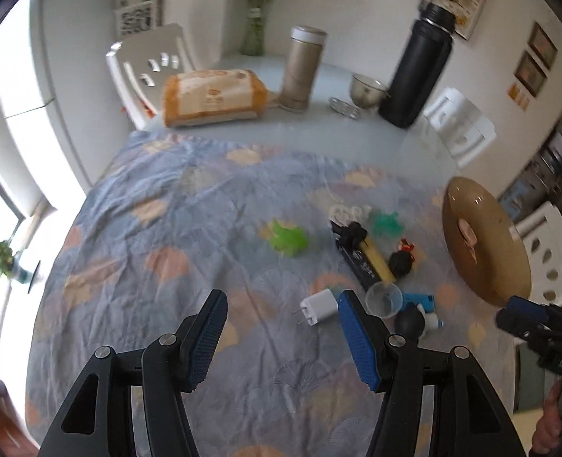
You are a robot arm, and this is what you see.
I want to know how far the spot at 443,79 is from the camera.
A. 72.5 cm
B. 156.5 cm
A
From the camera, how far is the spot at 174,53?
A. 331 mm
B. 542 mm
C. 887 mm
B
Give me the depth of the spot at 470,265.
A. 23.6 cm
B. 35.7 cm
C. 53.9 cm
A
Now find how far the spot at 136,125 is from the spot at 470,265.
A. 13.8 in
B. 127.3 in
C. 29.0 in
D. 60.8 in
C
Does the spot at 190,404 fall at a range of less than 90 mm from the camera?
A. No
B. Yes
A
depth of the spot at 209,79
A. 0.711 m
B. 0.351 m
B
